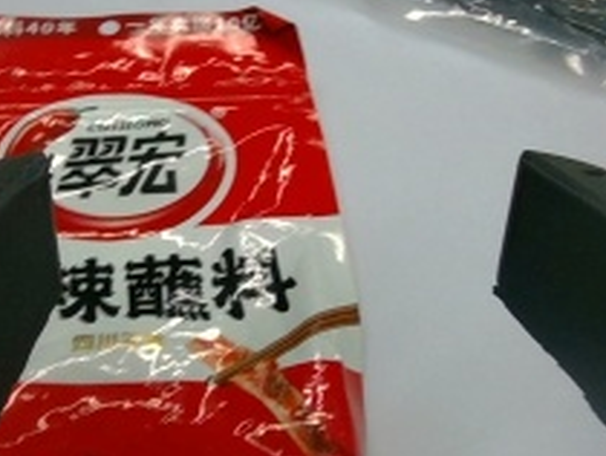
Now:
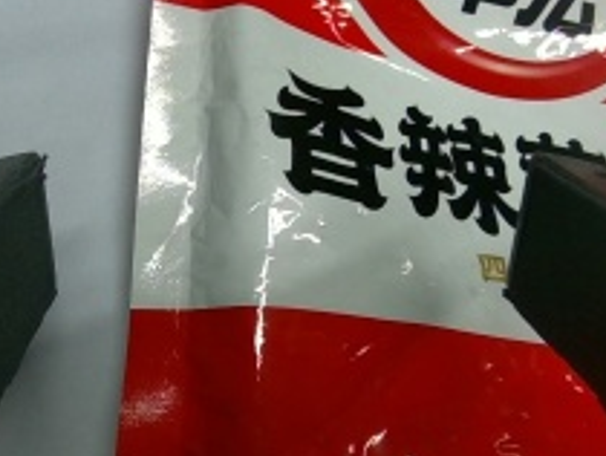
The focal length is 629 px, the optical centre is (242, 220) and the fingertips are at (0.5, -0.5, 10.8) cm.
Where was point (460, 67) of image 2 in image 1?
[82, 230]
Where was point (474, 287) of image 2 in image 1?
[66, 356]
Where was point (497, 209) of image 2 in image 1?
[99, 307]
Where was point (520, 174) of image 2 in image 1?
[125, 283]
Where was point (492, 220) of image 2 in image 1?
[92, 315]
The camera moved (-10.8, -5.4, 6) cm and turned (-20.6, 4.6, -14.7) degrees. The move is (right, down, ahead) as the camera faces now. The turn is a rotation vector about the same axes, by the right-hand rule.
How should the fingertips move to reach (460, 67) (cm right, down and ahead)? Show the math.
Match in image 1: (82, 230)
Lens distortion: small
Corrected for the turn = (82, 230) rotated by (20.6, -4.6, 14.7) degrees = (47, -59)
Parallax in x = 47 - 460 = -413 px
Pixels from centre = 47 - 242 = -195 px
Depth = (focal length · move right - pixels from centre · move ahead) / parallax = (629 · (-10.8) - (-195) · 6) / (-413) = (-6793.2 - (-1170)) / (-413) = -5623.2 / (-413) = 13.6 cm
Right of the camera = (x - centre x) · depth / focal length = (460 - 242) · 13.6 / 629 = 4.7 cm
Down from the camera = (y - centre y) · depth / focal length = (67 - 220) · 13.6 / 629 = -3.3 cm
From the fingertips = (right, down, depth) - fingertips = (4.7, -3.3, 13.6) - (0.5, -0.5, 10.8) = (4.2, -2.8, 2.8) cm
Is that point where the fingertips would close? no
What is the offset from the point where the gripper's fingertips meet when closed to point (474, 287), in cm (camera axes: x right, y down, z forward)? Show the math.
Match in image 1: (66, 356)
Lens distortion: small
Corrected for the turn = (66, 356) rotated by (20.6, -4.6, 14.7) degrees = (10, 73)
Parallax in x = 10 - 474 = -464 px
Pixels from centre = 10 - 242 = -232 px
Depth = (focal length · move right - pixels from centre · move ahead) / parallax = (629 · (-10.8) - (-232) · 6) / (-464) = (-6793.2 - (-1392)) / (-464) = -5401.2 / (-464) = 11.6 cm
Right of the camera = (x - centre x) · depth / focal length = (474 - 242) · 11.6 / 629 = 4.3 cm
Down from the camera = (y - centre y) · depth / focal length = (287 - 220) · 11.6 / 629 = 1.2 cm
From the fingertips = (right, down, depth) - fingertips = (4.3, 1.2, 11.6) - (0.5, -0.5, 10.8) = (3.8, 1.7, 0.8) cm
Is that point where the fingertips would close? no
